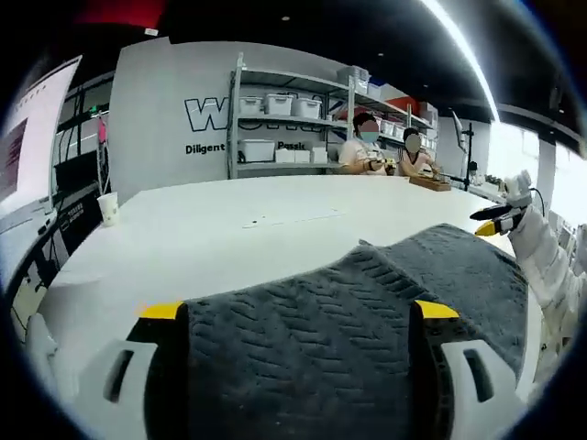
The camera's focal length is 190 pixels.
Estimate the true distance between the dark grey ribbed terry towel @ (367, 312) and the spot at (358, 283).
approximately 5.2 cm
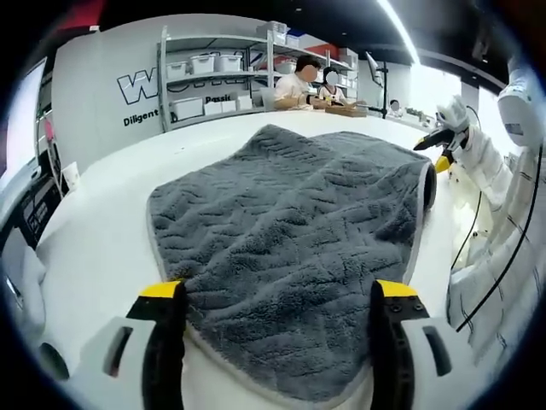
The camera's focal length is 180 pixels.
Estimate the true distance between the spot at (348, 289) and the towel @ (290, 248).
approximately 5.7 cm
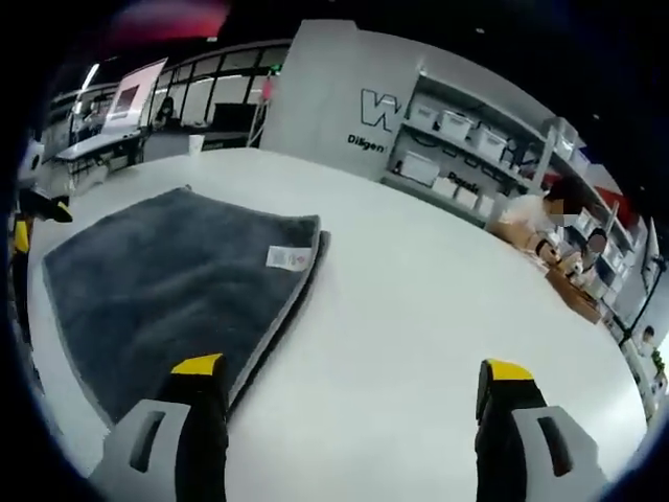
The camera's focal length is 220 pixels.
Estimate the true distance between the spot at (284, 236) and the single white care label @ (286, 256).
approximately 4.3 cm
